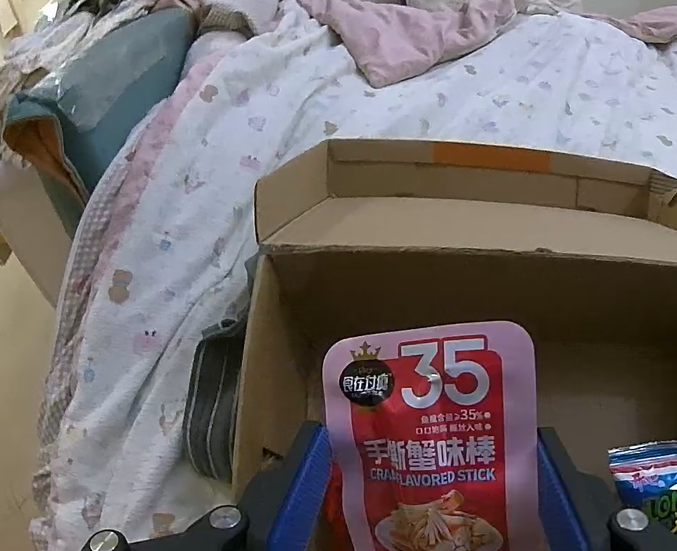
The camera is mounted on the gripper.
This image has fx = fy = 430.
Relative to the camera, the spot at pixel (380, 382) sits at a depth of 11.6 centimetres.
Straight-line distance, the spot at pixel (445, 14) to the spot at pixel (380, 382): 86.9 centimetres.
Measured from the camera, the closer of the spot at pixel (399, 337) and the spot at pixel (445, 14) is the spot at pixel (399, 337).
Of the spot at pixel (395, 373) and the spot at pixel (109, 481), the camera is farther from the spot at pixel (109, 481).
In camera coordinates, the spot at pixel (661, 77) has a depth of 66.7 centimetres.
